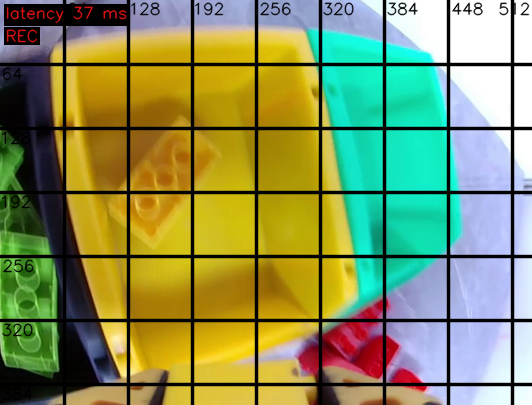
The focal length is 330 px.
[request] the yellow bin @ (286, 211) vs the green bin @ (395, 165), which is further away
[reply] the green bin
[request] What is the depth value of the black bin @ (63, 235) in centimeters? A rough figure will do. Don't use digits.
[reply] ten centimetres
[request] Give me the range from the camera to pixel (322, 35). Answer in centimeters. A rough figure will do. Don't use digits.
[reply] fifteen centimetres
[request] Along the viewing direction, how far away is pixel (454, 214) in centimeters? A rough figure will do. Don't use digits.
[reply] twenty-one centimetres
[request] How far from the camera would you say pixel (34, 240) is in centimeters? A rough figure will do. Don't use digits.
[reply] twelve centimetres
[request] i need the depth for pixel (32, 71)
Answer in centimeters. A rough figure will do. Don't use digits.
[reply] nine centimetres
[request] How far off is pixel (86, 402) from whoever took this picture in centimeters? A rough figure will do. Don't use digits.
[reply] six centimetres
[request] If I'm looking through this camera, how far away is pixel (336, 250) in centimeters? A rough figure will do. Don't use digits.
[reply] sixteen centimetres
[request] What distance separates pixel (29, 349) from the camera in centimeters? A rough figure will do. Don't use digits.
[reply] twelve centimetres
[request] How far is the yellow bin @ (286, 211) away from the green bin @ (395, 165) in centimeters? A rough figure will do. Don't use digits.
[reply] twelve centimetres
